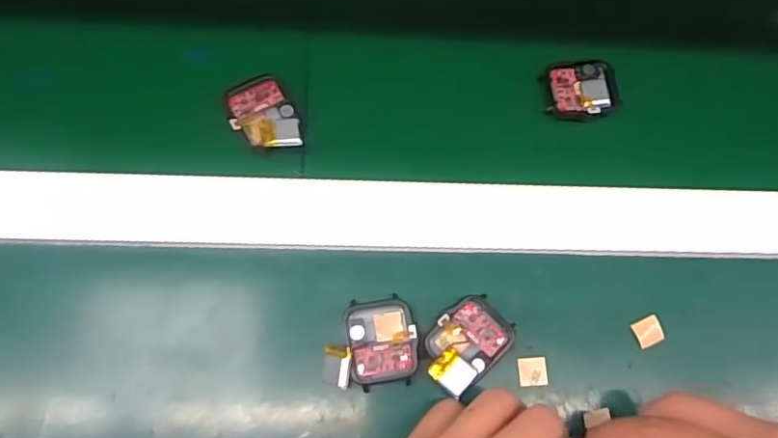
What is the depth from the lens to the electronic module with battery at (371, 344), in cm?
31.6
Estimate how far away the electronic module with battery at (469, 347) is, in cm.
31.7
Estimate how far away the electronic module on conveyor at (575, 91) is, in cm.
36.6
